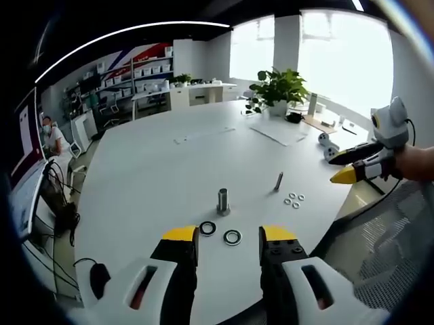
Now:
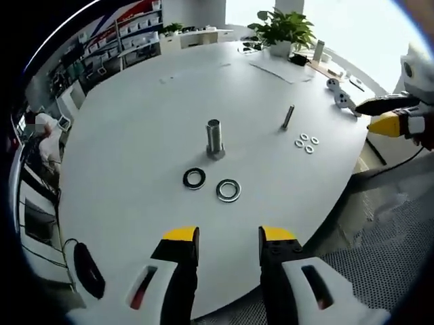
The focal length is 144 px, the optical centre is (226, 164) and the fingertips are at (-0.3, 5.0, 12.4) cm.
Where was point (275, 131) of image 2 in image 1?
[269, 192]
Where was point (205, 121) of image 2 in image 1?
[217, 189]
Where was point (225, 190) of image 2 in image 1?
[230, 237]
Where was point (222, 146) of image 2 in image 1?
[228, 206]
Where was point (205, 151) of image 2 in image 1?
[215, 208]
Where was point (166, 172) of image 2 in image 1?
[180, 220]
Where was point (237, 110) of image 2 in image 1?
[240, 176]
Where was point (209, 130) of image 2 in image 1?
[219, 195]
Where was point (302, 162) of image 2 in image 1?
[290, 215]
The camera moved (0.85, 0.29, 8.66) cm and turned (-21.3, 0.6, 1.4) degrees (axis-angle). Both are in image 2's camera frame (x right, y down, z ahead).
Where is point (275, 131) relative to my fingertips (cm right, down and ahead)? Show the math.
In image 1: (269, 192)
Lens distortion: small
Corrected for the turn = (269, 192) rotated by (21.3, -0.6, -1.4) degrees = (267, 137)
Parallax in x = 267 − 275 = -8 px, too small to triangulate
Depth ≈ 27.9 cm
Right of the camera ≈ 10.1 cm
Down from the camera ≈ -7.0 cm
From the fingertips = (right, down, depth) − fingertips = (10.1, -7.0, 27.9) − (-0.3, 5.0, 12.4) = (10.4, -12.0, 15.5) cm
Between the fingers? no
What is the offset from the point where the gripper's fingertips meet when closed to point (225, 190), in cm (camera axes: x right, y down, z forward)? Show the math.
In image 1: (230, 237)
Lens distortion: too large to triangulate
Depth ≈ 20.9 cm
Right of the camera = (x − centre x) × depth ÷ focal length = (225 − 226) × 20.9 ÷ 144 = -0.1 cm
Down from the camera = (y − centre y) × depth ÷ focal length = (190 − 164) × 20.9 ÷ 144 = 3.8 cm
From the fingertips = (right, down, depth) − fingertips = (-0.1, 3.8, 20.9) − (-0.3, 5.0, 12.4) = (0.2, -1.2, 8.5) cm
Between the fingers? no
